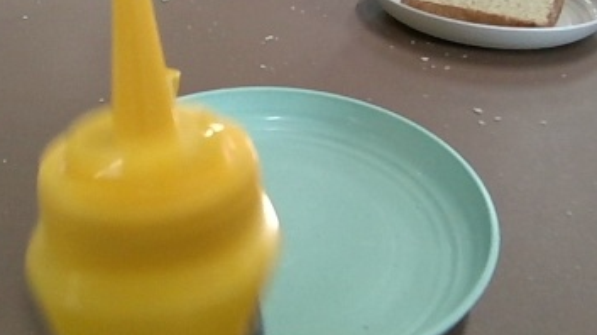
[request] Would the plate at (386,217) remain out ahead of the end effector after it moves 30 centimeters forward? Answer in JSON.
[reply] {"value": false}
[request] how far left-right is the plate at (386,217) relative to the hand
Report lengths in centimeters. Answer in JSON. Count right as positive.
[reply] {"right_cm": 9.1}
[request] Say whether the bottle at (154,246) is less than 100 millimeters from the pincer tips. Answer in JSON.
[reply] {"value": true}
